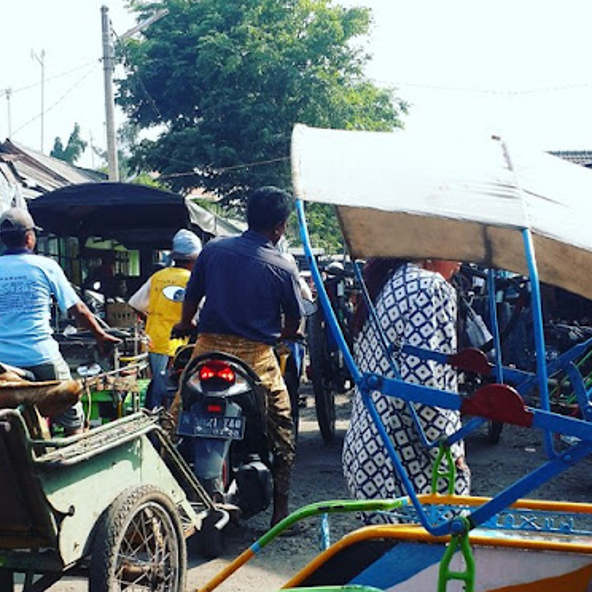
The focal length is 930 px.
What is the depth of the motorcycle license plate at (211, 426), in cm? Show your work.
Opposite edges: (178, 424), (244, 429)
True span ≈ 36.8 cm
Apparent span = √((244 − 178)² + (429 − 424)²) = 66 px
Depth = focal length × true span ÷ apparent span = 930 × 36.8 ÷ 66 = 518.5 cm
